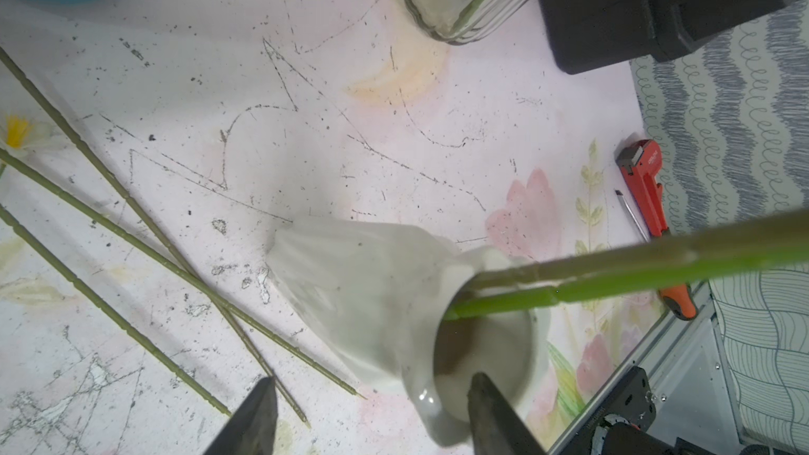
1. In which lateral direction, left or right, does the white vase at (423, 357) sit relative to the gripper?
right
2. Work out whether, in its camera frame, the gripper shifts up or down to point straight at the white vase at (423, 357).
up
